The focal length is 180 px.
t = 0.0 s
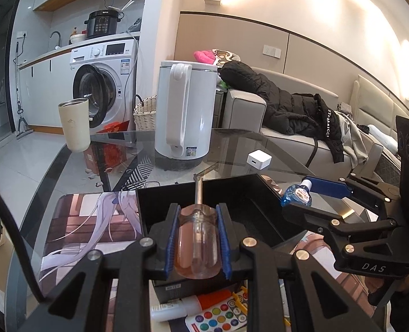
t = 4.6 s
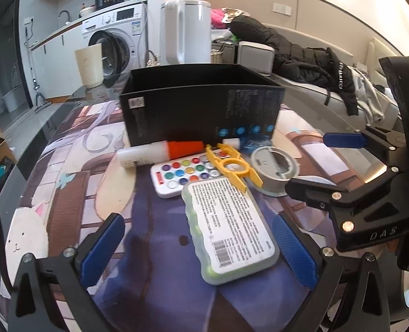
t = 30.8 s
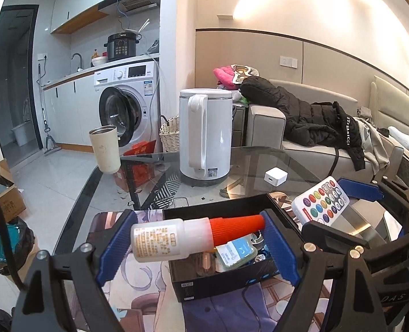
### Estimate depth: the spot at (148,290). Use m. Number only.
0.190

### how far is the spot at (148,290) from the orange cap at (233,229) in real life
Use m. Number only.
0.189

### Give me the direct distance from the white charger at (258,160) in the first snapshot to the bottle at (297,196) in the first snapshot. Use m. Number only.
0.282

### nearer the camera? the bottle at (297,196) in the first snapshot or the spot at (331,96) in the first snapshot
bottle at (297,196) in the first snapshot

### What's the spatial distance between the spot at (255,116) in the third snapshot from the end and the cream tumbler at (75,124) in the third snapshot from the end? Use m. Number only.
0.809

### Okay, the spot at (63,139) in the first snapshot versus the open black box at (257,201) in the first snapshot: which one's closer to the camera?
open black box at (257,201) in the first snapshot

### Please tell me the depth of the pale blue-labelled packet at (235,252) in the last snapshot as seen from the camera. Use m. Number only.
0.228

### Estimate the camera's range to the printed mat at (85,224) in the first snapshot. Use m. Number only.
0.208

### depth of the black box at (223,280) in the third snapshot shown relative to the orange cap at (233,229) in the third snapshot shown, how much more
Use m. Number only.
0.067

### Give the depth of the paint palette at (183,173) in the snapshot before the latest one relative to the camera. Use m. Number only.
0.159

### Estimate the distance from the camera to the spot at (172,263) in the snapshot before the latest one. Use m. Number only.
0.106

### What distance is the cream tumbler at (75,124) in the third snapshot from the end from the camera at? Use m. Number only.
0.329

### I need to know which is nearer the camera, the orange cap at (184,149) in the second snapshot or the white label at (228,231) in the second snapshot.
white label

